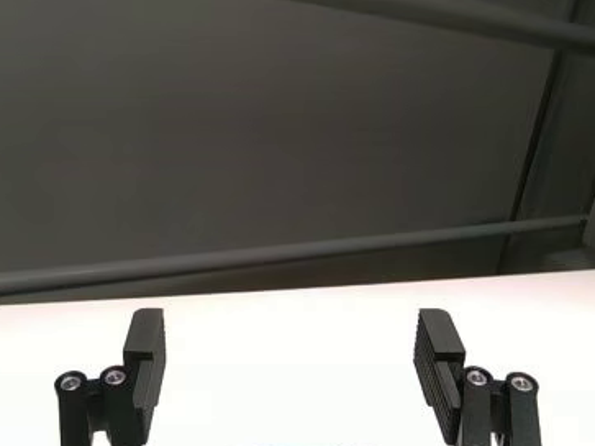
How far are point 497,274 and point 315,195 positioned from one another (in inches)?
25.26

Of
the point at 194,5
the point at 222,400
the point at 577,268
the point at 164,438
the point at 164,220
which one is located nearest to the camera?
the point at 164,438

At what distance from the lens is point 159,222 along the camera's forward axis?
3.066 feet

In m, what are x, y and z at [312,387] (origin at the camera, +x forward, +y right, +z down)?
(0.371, 0.008, 0.091)

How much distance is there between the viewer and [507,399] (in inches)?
5.72

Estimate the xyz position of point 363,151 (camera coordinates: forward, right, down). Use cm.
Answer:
(113.9, 11.5, -12.7)

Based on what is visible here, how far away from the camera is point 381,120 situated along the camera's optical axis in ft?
3.73

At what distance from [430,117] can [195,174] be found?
19.75 inches

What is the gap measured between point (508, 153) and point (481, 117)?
15.2 cm

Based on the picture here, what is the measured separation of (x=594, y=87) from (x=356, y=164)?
0.74m

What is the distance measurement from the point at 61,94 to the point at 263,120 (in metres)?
0.32

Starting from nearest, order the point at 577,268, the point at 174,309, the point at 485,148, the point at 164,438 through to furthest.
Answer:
the point at 164,438, the point at 174,309, the point at 577,268, the point at 485,148

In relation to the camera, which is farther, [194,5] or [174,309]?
[194,5]

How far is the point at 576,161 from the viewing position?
1604 mm

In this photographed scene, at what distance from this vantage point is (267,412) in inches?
13.42

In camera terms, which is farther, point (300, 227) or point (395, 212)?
point (395, 212)

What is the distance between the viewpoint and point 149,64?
32.51 inches

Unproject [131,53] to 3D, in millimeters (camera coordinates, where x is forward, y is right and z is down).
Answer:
(803, -214, -219)

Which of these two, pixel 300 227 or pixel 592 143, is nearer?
pixel 300 227

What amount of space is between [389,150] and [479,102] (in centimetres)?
24.9

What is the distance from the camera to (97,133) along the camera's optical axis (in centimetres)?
81.9

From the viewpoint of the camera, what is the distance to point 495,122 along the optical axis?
1347mm

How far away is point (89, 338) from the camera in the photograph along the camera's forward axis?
14.37 inches
